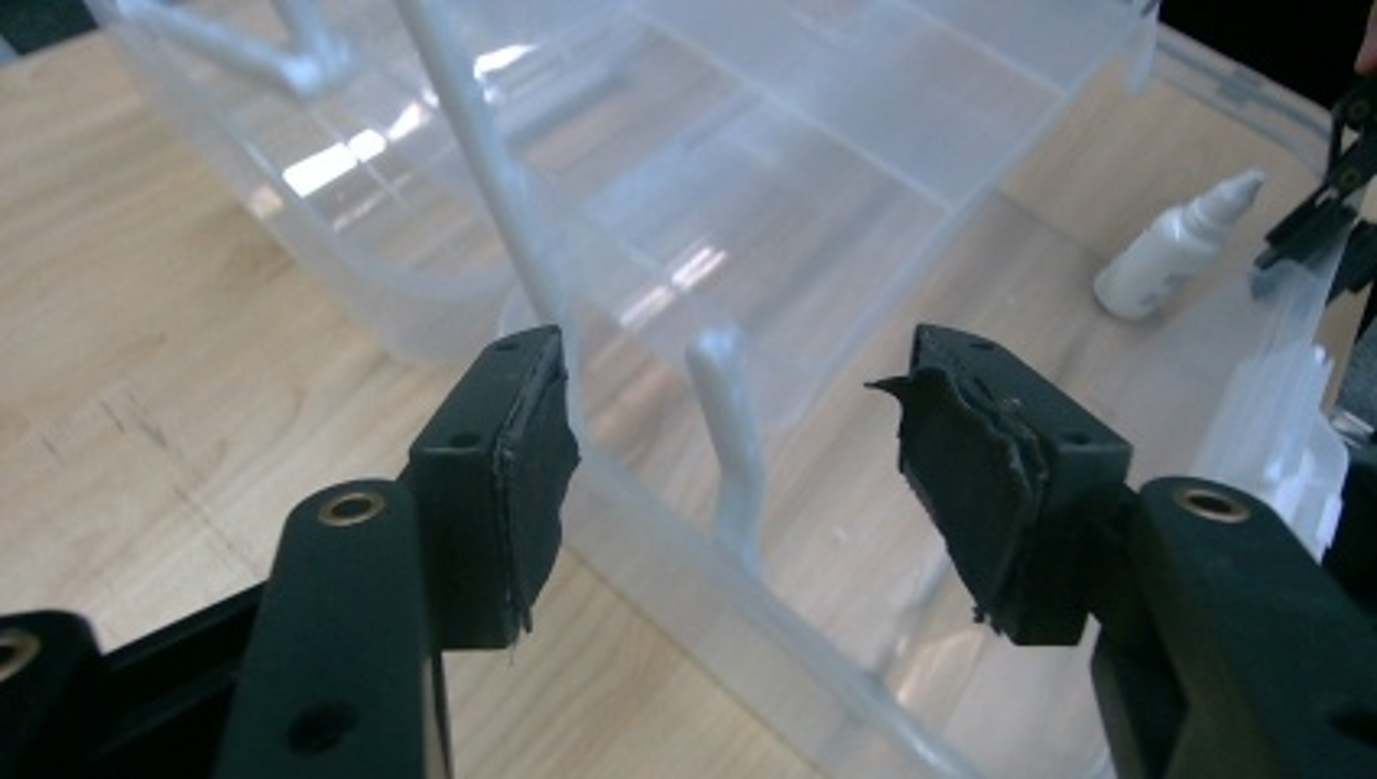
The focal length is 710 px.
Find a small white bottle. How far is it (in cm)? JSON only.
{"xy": [1174, 248], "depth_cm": 31.6}
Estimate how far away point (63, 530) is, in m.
0.238
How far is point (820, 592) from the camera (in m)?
0.264
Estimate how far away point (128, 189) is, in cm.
31.3
